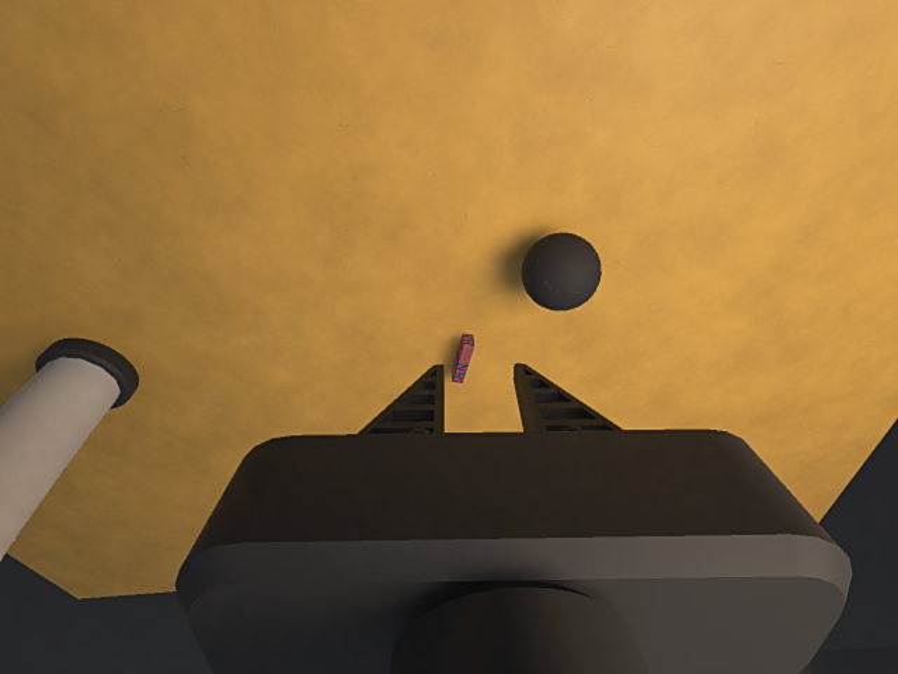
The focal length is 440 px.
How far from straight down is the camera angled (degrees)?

38 degrees

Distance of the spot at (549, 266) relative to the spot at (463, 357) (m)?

0.144 m

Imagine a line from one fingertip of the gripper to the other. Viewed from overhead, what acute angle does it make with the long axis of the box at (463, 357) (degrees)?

77 degrees

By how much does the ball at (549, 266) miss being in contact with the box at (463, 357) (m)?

0.083 m

